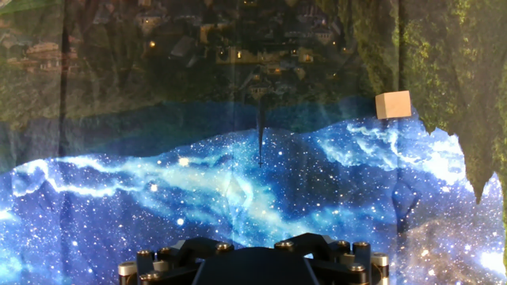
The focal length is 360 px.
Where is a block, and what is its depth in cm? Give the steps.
Location: (393, 101)
Edge pixels: (392, 92), (394, 117)
Apparent span = sqrt((394 - 392)^2 + (117 - 92)^2) = 25 px
True span: about 2.9 cm
Distance from the camera = focal length * true span / apparent span = 360 * 2.9 / 25 = 41.8 cm
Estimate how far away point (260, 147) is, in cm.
44.4
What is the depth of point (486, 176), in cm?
45.0
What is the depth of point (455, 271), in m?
0.449
